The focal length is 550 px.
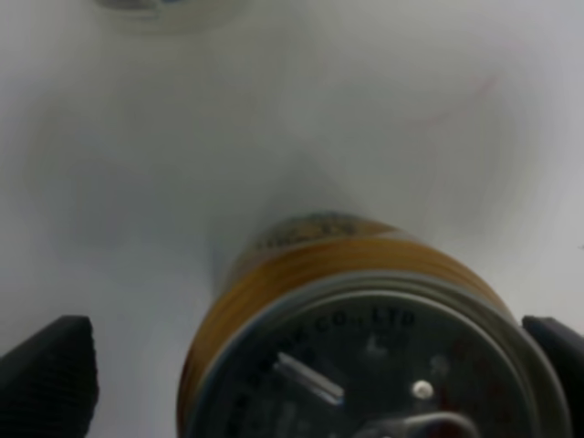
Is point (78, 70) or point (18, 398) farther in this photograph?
point (78, 70)

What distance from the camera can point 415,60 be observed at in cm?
16.5

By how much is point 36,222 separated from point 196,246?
4.7cm

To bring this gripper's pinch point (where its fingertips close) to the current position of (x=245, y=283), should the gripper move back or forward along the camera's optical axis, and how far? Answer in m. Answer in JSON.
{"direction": "back", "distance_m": 0.022}

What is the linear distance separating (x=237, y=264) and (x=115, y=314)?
1.59 inches

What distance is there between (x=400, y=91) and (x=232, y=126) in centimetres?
5.1

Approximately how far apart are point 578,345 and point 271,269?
0.203 ft

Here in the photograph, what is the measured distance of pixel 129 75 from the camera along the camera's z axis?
16.2 centimetres

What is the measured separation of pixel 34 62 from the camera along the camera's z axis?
0.161 m

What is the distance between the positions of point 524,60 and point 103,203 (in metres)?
0.133

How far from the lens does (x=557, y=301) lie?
0.173m

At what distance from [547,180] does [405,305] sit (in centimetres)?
10.9

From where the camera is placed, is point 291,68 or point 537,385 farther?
point 291,68

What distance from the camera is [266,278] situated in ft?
0.306

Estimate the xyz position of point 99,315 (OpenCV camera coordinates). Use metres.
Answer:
(-0.058, 0.028, 0.167)

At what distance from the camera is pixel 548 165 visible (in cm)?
16.9

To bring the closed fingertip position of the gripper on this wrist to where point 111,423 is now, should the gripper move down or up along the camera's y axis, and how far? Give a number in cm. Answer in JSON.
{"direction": "down", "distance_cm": 3.1}

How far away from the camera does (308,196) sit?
167 millimetres

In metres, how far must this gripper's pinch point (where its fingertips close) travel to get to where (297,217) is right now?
0.057

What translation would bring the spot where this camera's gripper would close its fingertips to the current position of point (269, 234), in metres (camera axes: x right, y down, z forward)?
(-0.011, -0.027, 0.046)

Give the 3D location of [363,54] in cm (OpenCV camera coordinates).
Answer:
(2.2, -5.0, 16.4)

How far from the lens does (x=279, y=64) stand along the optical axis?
163 mm

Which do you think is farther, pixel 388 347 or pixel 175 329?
pixel 175 329

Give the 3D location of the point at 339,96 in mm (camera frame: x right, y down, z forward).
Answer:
(15, -38, 165)

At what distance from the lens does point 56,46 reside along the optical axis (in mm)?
160
